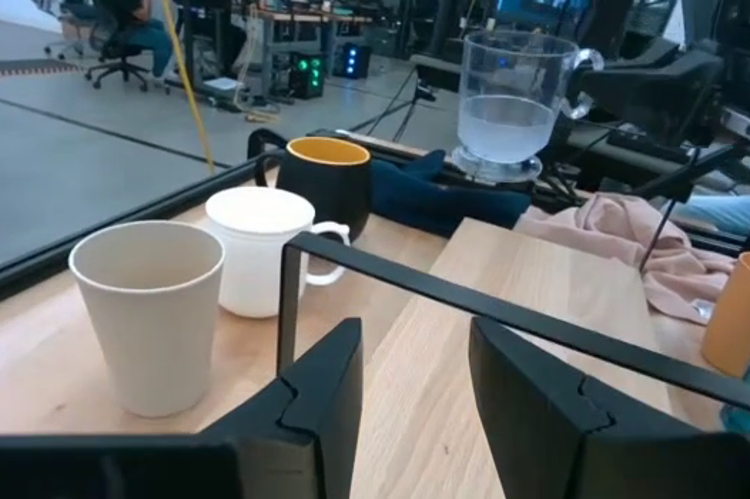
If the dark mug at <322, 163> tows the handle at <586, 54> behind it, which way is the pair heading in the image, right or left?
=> left
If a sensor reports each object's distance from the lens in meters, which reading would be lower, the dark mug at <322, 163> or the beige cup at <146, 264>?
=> the beige cup
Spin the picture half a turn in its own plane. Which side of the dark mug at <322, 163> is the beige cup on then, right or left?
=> right
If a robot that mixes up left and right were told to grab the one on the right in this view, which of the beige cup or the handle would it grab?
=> the beige cup
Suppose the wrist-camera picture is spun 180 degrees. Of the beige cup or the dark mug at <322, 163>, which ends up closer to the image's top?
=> the beige cup
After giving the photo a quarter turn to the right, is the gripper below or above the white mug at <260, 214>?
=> below
